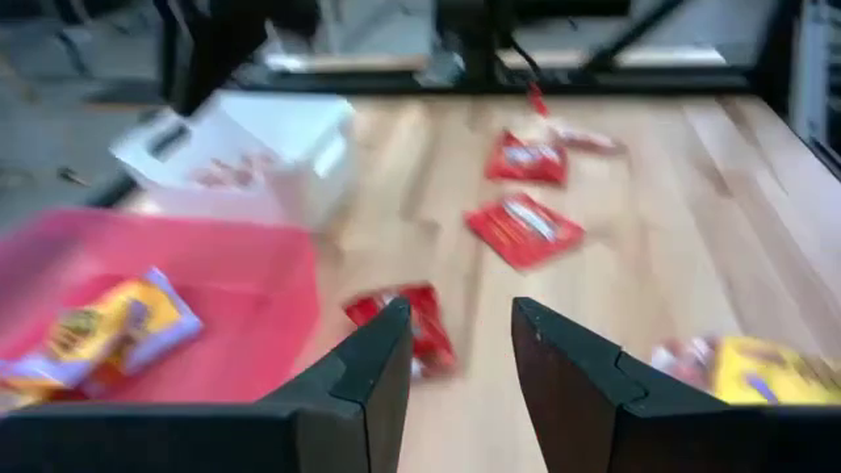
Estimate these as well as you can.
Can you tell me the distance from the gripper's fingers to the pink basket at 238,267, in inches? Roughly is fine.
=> 11 in
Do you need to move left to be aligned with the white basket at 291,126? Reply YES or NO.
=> YES
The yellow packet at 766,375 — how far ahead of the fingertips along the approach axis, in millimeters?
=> 107 mm
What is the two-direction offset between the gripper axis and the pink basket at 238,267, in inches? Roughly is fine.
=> left 6 in and down 3 in
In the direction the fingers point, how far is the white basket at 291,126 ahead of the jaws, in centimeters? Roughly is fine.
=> 39 cm
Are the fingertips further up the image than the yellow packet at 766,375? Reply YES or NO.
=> YES
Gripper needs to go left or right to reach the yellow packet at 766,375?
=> right
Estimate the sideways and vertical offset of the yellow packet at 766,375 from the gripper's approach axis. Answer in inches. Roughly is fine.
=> right 7 in and down 4 in
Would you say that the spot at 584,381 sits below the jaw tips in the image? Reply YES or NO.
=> YES
